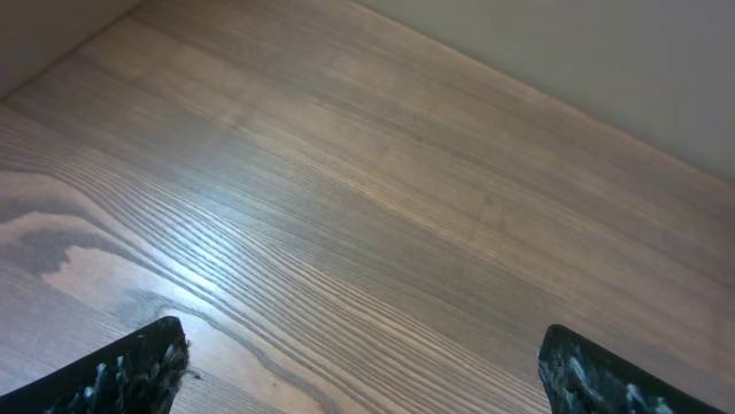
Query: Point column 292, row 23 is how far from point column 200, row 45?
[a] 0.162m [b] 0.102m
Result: [a]
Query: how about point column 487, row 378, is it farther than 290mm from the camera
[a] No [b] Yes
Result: [b]
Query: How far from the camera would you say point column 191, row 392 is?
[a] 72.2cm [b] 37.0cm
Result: [b]
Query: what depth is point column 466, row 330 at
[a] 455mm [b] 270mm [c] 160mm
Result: [a]
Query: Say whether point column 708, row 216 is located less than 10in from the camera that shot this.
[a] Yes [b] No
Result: [b]
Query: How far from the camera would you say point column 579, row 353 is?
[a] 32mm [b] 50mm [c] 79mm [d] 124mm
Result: [c]
